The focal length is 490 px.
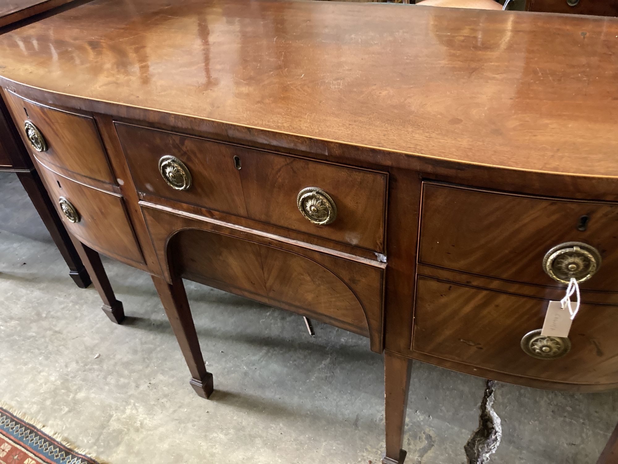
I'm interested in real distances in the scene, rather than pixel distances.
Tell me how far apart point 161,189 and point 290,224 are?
0.77ft

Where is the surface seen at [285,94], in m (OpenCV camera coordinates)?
(-0.03, -0.19, 0.68)

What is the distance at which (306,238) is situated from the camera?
0.70 m

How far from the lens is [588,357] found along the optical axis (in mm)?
634

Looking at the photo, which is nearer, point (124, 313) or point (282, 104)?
point (282, 104)

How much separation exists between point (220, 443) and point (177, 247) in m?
0.47

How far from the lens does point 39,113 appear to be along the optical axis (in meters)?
0.83

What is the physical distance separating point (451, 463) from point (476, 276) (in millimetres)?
586

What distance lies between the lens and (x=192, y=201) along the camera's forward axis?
771mm

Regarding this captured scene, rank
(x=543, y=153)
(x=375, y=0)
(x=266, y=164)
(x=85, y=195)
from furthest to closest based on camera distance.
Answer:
(x=375, y=0) → (x=85, y=195) → (x=266, y=164) → (x=543, y=153)

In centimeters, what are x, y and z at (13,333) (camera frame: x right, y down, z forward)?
(-83, 28, 139)

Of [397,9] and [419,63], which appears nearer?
[419,63]

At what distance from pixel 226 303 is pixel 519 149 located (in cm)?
108

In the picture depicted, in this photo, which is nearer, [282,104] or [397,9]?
[282,104]

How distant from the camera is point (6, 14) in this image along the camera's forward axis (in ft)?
3.64

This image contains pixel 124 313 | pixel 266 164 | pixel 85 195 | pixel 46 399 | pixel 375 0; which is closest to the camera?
pixel 266 164

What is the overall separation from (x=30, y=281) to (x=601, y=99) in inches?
63.2

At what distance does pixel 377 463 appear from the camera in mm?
1026

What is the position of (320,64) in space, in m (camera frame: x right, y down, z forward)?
(0.02, -0.26, 0.76)

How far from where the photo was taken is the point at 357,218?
63 cm

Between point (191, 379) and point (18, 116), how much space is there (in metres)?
0.68

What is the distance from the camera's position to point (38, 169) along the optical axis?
1.24m

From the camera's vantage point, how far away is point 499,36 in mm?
802
